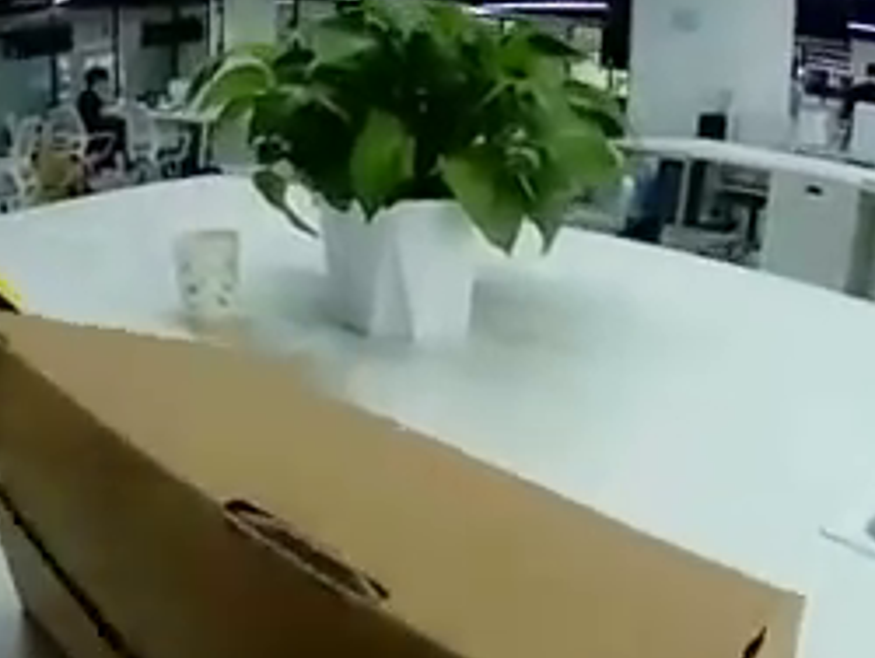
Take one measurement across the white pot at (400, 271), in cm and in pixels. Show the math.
True span ~ 13.5 cm
Opposite edges: (326, 275), (472, 269)
Span in the image = sqrt((472 - 326)**2 + (275 - 269)**2) = 146 px
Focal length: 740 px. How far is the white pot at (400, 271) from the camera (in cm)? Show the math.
Depth = focal length * true span / span in the image = 740 * 13.5 / 146 = 68.4 cm
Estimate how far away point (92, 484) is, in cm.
14.8
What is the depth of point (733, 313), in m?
0.773
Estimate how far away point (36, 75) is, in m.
5.544
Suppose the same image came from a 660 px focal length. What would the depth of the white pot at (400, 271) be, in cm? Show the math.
Depth = focal length * true span / span in the image = 660 * 13.5 / 146 = 61.0 cm
